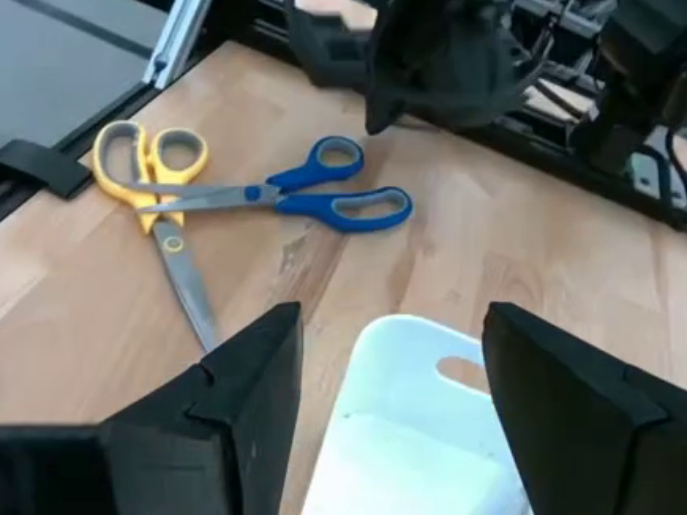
Laterally, the yellow-handled scissors at 153,169 lies away from the gripper tips by 0.135 meters left.
The black frame rail at 212,21 lies roughly 0.424 meters from the fingertips.
